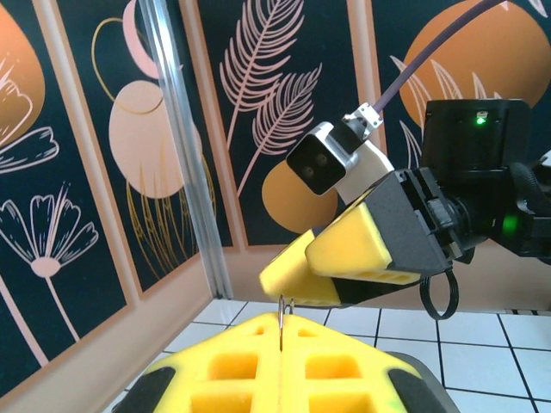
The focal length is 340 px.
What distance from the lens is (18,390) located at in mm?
460

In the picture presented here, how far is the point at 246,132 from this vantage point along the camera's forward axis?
0.769 meters

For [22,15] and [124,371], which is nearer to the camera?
[22,15]

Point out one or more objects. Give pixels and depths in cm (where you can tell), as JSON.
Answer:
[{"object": "keyring", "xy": [281, 317]}, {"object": "metal post", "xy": [179, 144], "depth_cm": 80.8}]

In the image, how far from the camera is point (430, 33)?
1.943 feet

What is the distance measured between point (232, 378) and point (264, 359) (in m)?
0.012

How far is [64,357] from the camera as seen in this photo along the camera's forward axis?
1.705ft

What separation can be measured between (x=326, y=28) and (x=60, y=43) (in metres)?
0.466

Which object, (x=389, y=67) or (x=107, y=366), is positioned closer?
(x=107, y=366)

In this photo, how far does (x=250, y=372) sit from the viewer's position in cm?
7.3

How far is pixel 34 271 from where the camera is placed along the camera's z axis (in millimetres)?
490

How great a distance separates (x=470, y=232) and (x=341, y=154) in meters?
0.115

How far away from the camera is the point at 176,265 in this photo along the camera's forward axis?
0.777 m

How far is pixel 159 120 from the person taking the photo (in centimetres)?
76.2

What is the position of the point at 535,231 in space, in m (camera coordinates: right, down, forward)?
(0.187, 0.016, 0.241)

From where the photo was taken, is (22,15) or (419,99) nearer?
(22,15)

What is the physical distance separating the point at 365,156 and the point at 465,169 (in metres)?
0.076

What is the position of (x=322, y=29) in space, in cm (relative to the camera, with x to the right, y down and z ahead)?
(9.4, -34.4, 65.1)
